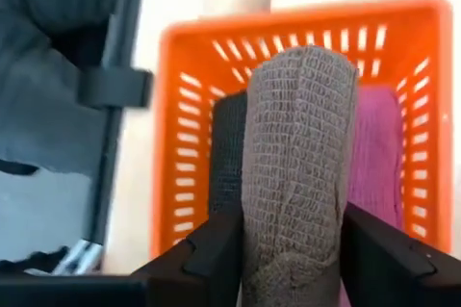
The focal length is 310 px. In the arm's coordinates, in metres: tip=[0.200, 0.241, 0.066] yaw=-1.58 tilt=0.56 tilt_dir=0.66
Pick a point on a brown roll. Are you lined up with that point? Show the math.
Brown roll: at (295, 166)
Spot straight below the gripper: (285, 212)
Gap right in the image ≈ 0.011 m
Gap up in the image ≈ 0.014 m
Image right, in the arm's axes = (cos(yaw), sin(yaw)) = (cos(-1.58), sin(-1.58)) = (-0.009, -1.000)
Image up, in the arm's axes = (-sin(yaw), cos(yaw)) = (1.000, -0.009)
Move = gap right · image right + gap up · image up = 0.011 · (-0.009, -1.000) + 0.014 · (1.000, -0.009) = (0.014, -0.011) m
Goal = tip + move = (0.200, 0.241) + (0.014, -0.011) = (0.214, 0.230) m
Length of the move = √(0.014² + (-0.011)²) = 0.018 m
Lined up (within 0.02 m)? 0.018 < 0.02, so yes
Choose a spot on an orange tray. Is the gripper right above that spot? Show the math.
Orange tray: at (428, 128)
Spot straight below the gripper: (285, 212)
Gap right in the image ≈ 0.049 m
Gap up in the image ≈ 0.030 m
Image right, in the arm's axes = (cos(yaw), sin(yaw)) = (cos(-1.58), sin(-1.58)) = (-0.009, -1.000)
Image up, in the arm's axes = (-sin(yaw), cos(yaw)) = (1.000, -0.009)
Move = gap right · image right + gap up · image up = 0.049 · (-0.009, -1.000) + 0.030 · (1.000, -0.009) = (0.030, -0.049) m
Goal = tip + move = (0.200, 0.241) + (0.030, -0.049) = (0.230, 0.192) m
Length of the move = √(0.030² + (-0.049)²) = 0.057 m
Lined up (within 0.02 m)? 0.057 ≥ 0.02, so no
